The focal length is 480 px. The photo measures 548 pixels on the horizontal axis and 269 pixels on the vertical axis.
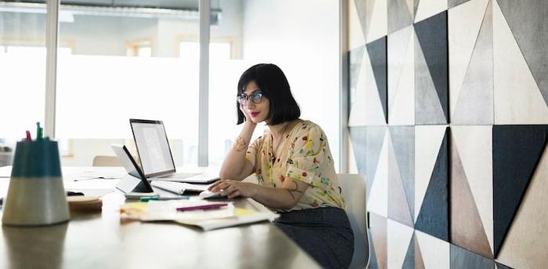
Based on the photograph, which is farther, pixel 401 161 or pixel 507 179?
pixel 401 161

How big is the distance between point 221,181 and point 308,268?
84cm

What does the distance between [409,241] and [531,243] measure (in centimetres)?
102

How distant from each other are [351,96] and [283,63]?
63 cm

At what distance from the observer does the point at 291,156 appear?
183 centimetres

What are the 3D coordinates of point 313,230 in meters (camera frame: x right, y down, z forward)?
(0.14, 0.35, 1.75)

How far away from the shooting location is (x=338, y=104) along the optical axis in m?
3.99

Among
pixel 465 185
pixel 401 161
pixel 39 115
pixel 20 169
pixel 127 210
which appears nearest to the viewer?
pixel 20 169

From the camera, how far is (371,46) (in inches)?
135

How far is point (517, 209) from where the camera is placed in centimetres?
199

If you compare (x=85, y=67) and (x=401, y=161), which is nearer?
(x=401, y=161)

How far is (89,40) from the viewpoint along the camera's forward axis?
12.6 feet

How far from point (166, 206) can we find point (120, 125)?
9.22 feet

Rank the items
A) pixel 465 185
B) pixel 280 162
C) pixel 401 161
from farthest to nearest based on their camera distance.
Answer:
pixel 401 161 > pixel 465 185 > pixel 280 162

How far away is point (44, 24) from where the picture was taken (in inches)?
149

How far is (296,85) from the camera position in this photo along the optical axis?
13.2ft

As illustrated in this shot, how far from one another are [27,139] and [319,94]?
316 cm

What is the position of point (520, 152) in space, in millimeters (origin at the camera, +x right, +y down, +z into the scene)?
(1006, 74, 1968)

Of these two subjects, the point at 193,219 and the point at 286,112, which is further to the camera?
the point at 286,112

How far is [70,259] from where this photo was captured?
75 cm

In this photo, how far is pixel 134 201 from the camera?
144 cm

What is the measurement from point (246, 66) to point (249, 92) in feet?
6.56

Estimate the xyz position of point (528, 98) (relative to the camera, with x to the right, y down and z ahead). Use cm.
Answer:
(101, -14, 192)
